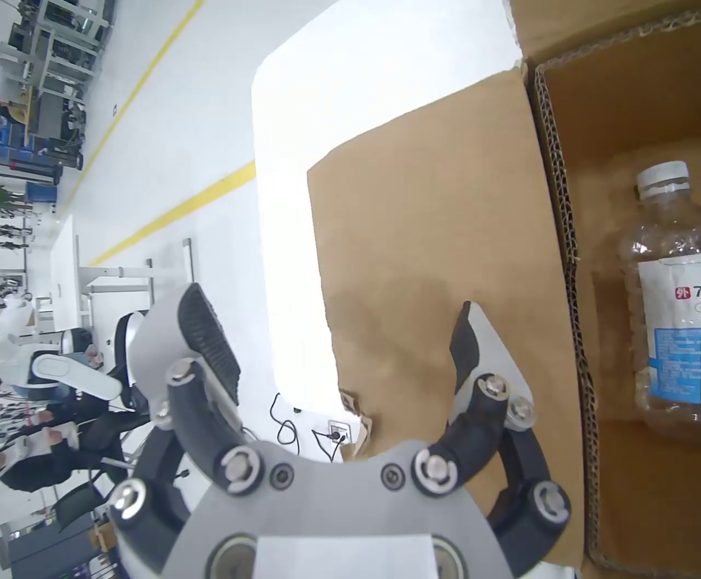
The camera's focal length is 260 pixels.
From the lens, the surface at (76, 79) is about 3027 millimeters away.
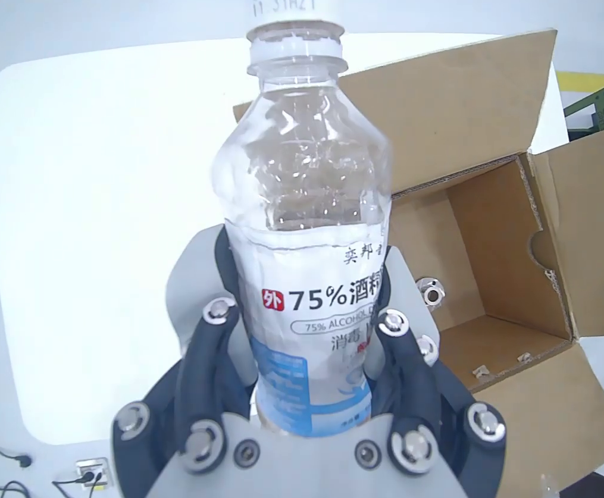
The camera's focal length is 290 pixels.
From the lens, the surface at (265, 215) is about 84 millimeters away.
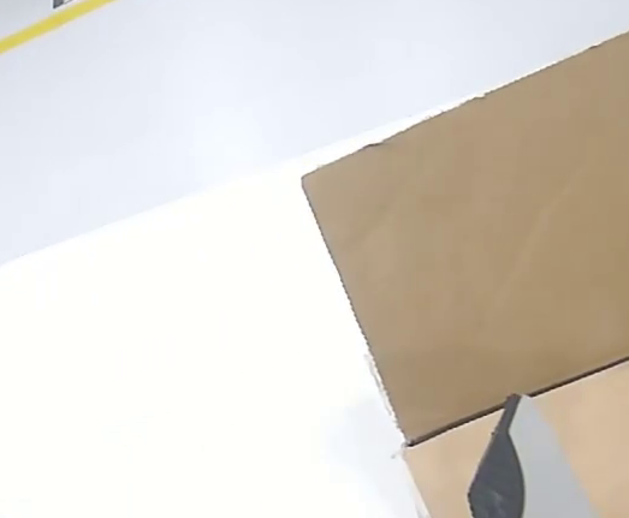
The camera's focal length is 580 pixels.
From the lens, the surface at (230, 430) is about 422 millimeters away.
